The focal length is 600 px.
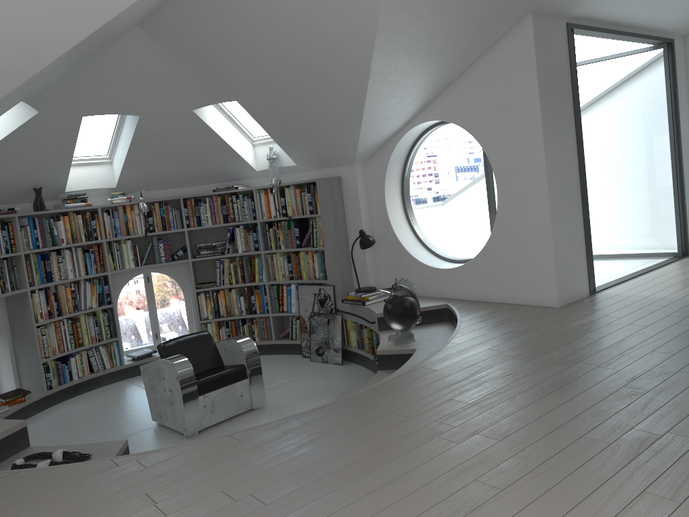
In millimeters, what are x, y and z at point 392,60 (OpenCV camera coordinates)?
(383, -1430, 4748)

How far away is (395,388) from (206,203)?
444cm

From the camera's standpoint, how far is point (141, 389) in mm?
6525

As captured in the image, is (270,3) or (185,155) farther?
(185,155)

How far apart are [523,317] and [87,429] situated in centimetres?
404

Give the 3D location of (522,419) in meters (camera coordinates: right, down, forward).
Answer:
(0.86, 0.87, 2.89)

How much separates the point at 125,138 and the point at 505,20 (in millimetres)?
4219

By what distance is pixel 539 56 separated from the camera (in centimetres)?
491

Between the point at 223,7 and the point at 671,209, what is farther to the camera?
the point at 671,209

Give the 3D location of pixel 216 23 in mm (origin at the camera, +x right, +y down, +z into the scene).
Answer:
(-1042, -1761, 4848)

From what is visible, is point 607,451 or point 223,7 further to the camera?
point 223,7

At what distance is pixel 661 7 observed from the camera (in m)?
5.73

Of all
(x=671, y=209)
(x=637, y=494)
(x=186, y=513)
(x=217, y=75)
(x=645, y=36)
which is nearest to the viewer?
(x=637, y=494)

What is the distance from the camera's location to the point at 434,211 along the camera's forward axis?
84.3 feet

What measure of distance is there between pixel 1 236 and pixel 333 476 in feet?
16.1

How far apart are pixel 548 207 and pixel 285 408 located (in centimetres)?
290

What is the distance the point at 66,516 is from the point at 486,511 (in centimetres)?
170

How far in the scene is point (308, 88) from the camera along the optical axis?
5.35 meters

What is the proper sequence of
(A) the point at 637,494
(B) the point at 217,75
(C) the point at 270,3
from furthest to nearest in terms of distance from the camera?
1. (B) the point at 217,75
2. (C) the point at 270,3
3. (A) the point at 637,494

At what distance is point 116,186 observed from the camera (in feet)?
23.3

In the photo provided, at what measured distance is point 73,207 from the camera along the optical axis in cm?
664

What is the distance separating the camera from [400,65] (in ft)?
16.0

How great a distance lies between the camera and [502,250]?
5398 millimetres
